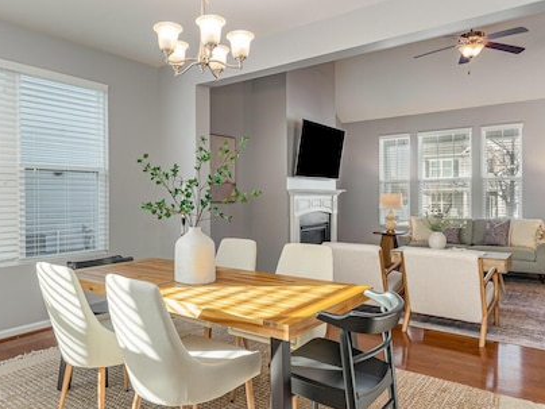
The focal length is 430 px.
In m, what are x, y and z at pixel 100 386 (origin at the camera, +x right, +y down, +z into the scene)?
(-0.86, 0.90, 2.07)

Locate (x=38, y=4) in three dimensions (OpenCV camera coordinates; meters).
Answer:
(-1.82, -1.55, 3.17)

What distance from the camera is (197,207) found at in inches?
188

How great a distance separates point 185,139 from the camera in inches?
181

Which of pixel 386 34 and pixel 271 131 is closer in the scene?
pixel 386 34

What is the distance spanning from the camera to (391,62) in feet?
24.6

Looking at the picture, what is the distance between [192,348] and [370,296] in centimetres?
91

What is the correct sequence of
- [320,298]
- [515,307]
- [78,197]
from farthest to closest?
[515,307], [78,197], [320,298]

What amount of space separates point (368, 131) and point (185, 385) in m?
7.35

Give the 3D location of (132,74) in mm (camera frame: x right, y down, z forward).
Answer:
(-1530, -1415, 4536)

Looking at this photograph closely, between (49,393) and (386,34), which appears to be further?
(386,34)

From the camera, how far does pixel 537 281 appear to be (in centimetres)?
625

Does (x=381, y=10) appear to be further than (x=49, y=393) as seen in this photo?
Yes

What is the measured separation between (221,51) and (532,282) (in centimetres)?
573

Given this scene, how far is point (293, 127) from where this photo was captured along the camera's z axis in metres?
5.79

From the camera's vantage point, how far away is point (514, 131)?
7.01 m

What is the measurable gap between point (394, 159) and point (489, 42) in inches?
130

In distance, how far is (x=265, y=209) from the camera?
5.78 metres

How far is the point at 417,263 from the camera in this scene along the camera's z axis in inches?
149

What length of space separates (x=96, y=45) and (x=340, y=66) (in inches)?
198

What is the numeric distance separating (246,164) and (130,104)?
1.94 metres

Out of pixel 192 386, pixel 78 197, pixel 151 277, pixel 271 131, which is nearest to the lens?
pixel 192 386

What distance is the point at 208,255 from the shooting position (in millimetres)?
2382
